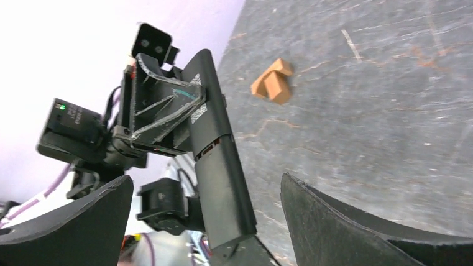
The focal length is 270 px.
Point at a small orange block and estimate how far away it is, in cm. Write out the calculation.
Pixel: (271, 81)
Edge pixels: (263, 98), (293, 68)
Apparent span = √((293 - 263)² + (98 - 68)²) = 42 px
Actual span ≈ 7.2 cm
Distance from the camera = focal length · actual span / apparent span = 270 · 7.2 / 42 = 46.3 cm
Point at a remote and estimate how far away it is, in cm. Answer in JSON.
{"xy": [219, 171], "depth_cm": 17.4}
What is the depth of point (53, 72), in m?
0.607
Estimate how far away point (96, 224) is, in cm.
10.1
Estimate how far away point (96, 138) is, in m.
0.311
